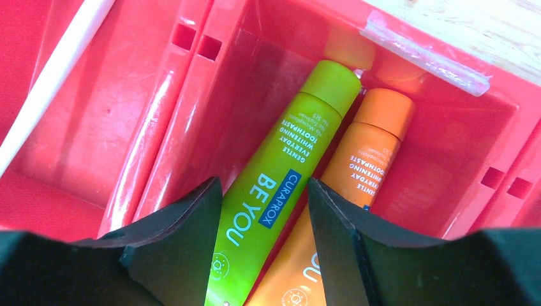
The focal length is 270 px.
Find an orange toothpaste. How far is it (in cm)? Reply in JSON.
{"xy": [363, 153], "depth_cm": 14.1}
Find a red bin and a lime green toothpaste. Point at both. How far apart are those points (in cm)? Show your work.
Red bin: at (446, 127), depth ≈ 12.7 cm
Lime green toothpaste: at (290, 153), depth ≈ 13.4 cm
Offset across the image ≈ 7.4 cm
Depth offset = 13.4 - 12.7 = 0.7 cm
Distance = √(offset across the image² + depth offset²) = √(7.4² + 0.7²) = 7.4 cm
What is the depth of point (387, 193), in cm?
14.8
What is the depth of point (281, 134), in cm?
13.6
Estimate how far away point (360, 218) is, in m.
0.088
